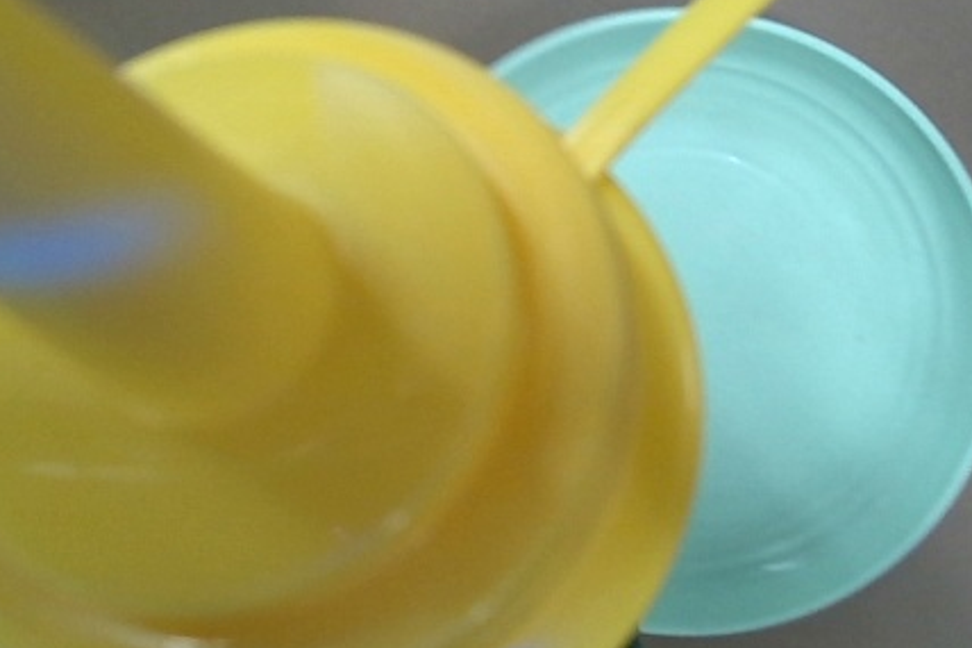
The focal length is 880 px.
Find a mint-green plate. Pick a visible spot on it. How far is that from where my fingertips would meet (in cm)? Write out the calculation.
Where the fingertips would meet: at (529, 621), depth ≈ 16.4 cm
Mint-green plate: at (816, 212), depth ≈ 28.1 cm
Ahead = object depth - fingertip depth = 28.1 - 16.4 = 11.7 cm
Right of the fingertips ≈ 8.4 cm
Down from the fingertips ≈ -8.8 cm
Straight-line distance = √(ahead² + right² + down²) = √(11.7² + 8.4² + (-8.8)²) = 16.9 cm
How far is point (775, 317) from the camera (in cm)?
28.9
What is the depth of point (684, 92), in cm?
27.6
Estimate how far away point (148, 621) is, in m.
0.065
